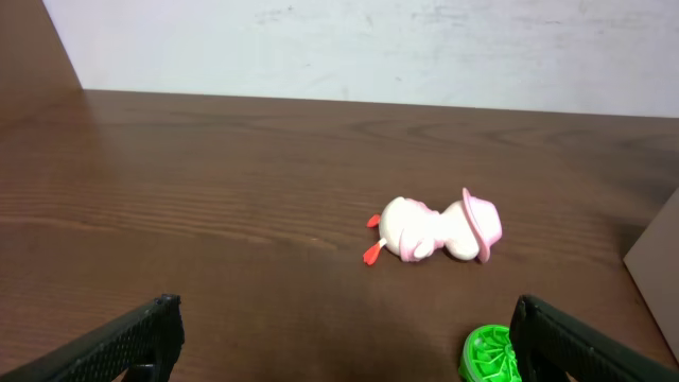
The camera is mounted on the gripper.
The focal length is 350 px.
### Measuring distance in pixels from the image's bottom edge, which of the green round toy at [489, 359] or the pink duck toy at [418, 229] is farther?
The pink duck toy.

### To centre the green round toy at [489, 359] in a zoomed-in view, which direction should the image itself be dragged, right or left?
Left.

